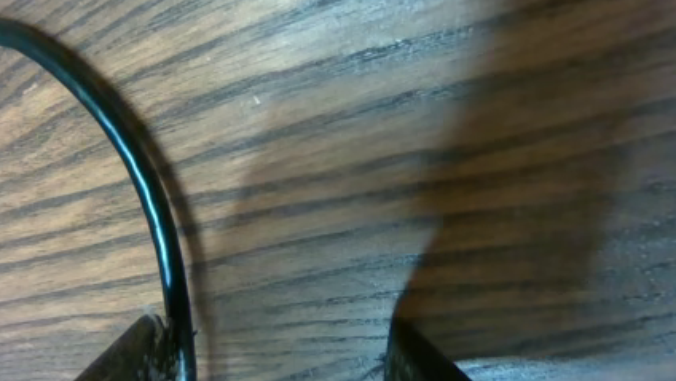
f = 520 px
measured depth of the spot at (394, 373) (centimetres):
9.0
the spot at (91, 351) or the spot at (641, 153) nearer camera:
spot at (641, 153)
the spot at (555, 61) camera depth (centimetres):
7.4
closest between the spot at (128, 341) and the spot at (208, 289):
spot at (128, 341)
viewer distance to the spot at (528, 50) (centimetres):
7.4
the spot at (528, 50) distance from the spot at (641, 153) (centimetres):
2.2
